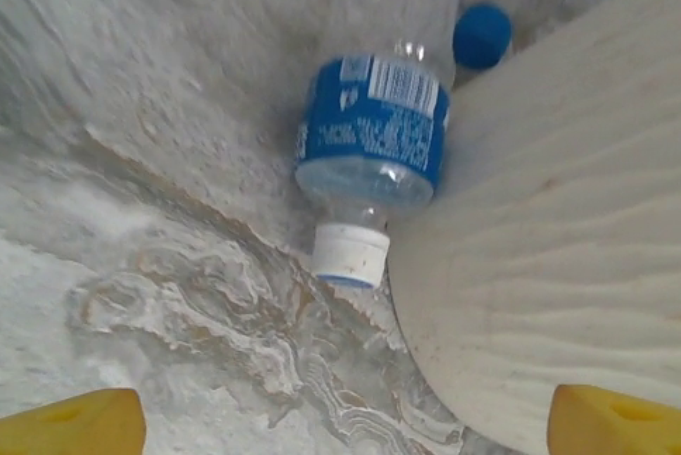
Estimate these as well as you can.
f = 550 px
Operator: Which side of the image centre has room free of the blue cap @ 484,30, left or right?
Robot: Left.
Operator: On which side should I place a label so it sits over the blue cap @ 484,30, left or right?
Robot: Right.
